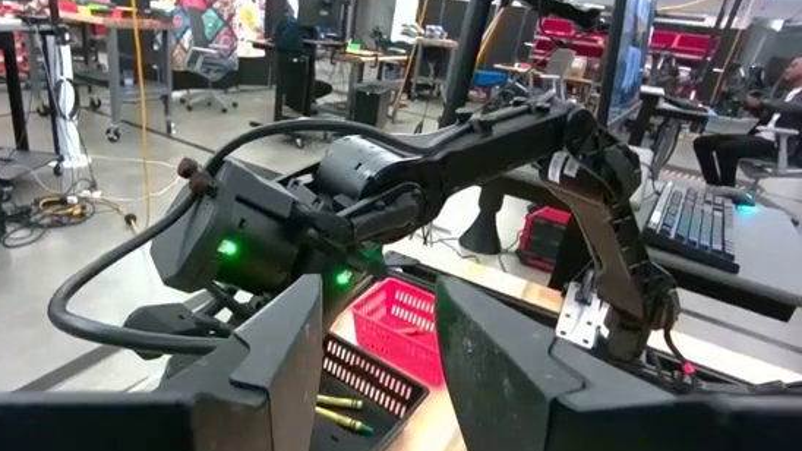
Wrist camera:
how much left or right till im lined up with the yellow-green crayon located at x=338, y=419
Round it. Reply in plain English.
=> I'd say 1 centimetre to the left.
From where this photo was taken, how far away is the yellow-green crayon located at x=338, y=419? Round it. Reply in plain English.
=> About 51 centimetres.
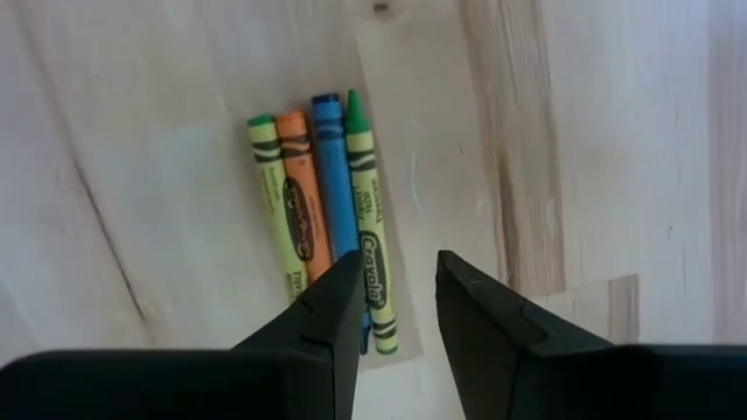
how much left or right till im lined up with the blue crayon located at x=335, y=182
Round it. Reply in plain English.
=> I'd say 2 centimetres to the left.
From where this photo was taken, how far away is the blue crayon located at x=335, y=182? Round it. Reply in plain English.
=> About 12 centimetres.
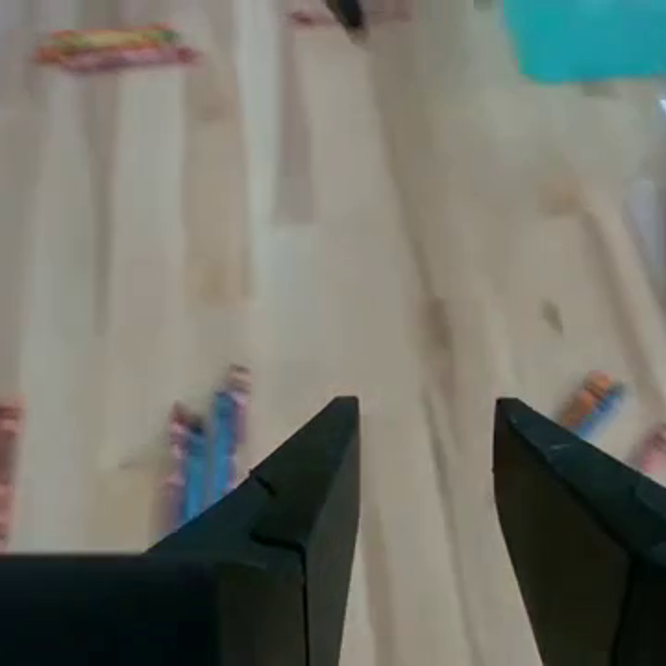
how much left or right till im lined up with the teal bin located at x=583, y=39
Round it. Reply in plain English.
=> I'd say 13 centimetres to the right.
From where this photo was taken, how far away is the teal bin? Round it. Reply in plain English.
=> About 40 centimetres.
